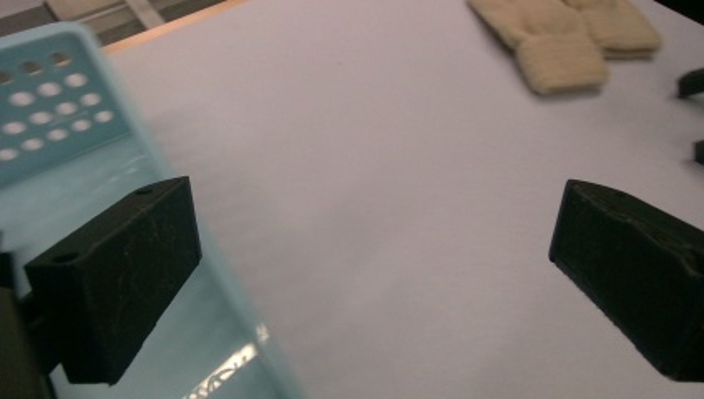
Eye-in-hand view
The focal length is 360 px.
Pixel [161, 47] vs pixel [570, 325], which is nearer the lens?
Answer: pixel [570, 325]
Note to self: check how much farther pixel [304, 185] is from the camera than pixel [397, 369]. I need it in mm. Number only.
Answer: 56
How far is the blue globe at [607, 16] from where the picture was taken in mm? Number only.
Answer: Not visible
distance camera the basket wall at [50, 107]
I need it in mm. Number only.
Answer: 227
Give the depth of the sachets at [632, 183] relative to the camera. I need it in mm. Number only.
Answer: No sachets in view
